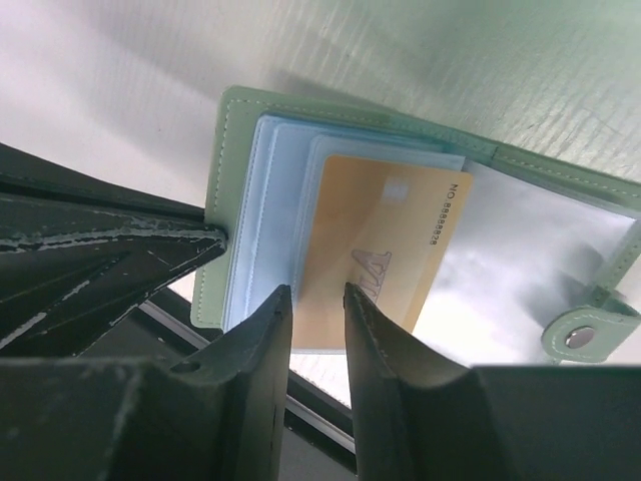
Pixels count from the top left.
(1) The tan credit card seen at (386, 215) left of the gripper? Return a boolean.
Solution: False
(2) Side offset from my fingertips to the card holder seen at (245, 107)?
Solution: Left 22 mm
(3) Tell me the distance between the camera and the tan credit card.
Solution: 141 mm
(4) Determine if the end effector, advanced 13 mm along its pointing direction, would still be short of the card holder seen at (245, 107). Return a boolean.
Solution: True
